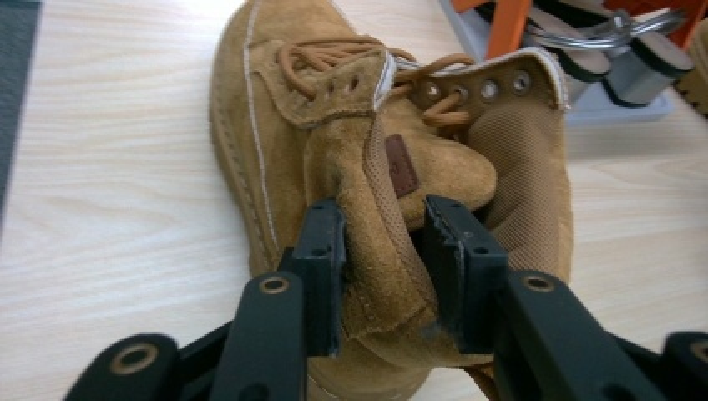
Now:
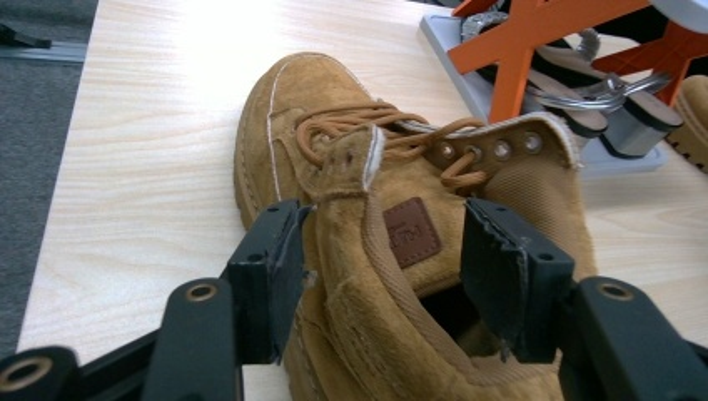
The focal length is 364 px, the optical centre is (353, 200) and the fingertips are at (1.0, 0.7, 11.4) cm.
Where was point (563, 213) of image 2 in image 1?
[545, 156]
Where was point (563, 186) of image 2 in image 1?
[548, 128]
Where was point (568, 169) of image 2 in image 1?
[555, 110]
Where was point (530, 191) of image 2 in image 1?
[513, 132]
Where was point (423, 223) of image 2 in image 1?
[401, 160]
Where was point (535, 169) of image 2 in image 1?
[521, 110]
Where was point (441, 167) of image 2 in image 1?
[425, 108]
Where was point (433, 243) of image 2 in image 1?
[410, 181]
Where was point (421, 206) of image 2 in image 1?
[401, 144]
